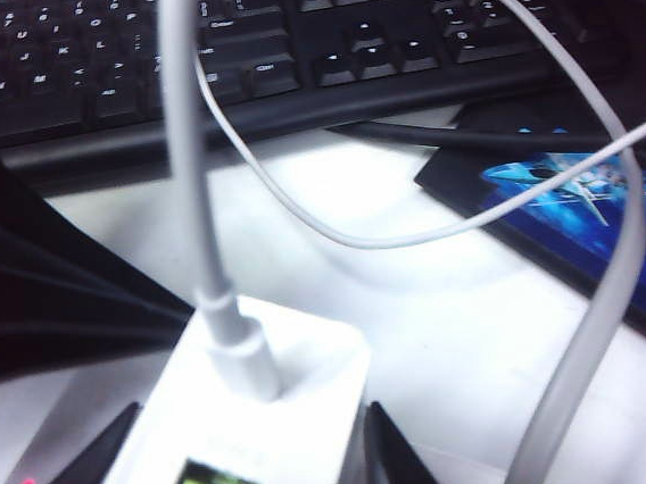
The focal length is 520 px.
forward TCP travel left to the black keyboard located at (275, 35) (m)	0.20
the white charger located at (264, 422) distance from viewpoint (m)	0.08
